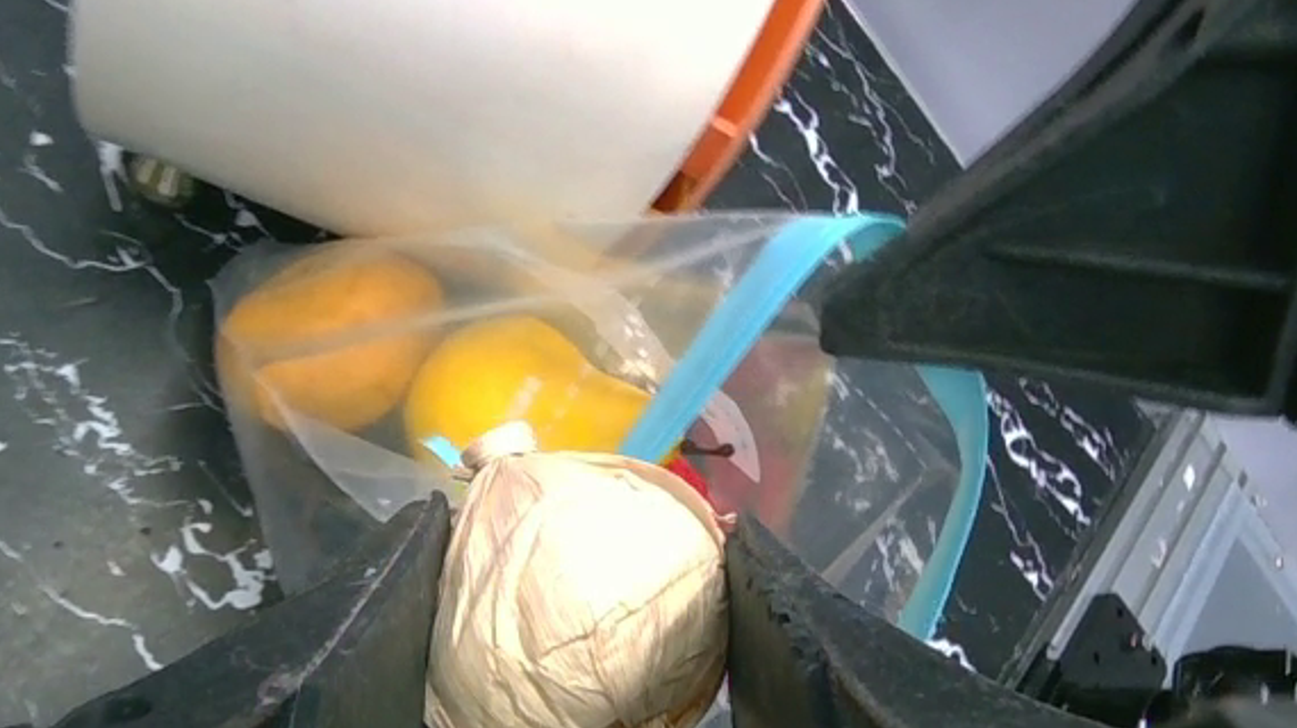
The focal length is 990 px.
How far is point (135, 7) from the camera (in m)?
0.25
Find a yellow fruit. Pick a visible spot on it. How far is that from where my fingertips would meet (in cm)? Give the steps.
Where the fingertips would meet: at (583, 534), depth ≈ 14.9 cm
Yellow fruit: at (349, 287), depth ≈ 31.6 cm
Forward = object depth - fingertip depth = 31.6 - 14.9 = 16.7 cm
Right of the fingertips ≈ -7.7 cm
Down from the fingertips ≈ -5.8 cm
Distance = sqrt(forward^2 + right^2 + down^2) = sqrt(16.7^2 + (-7.7)^2 + (-5.8)^2) = 19.3 cm
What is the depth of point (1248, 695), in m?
0.46
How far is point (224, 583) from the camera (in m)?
0.38
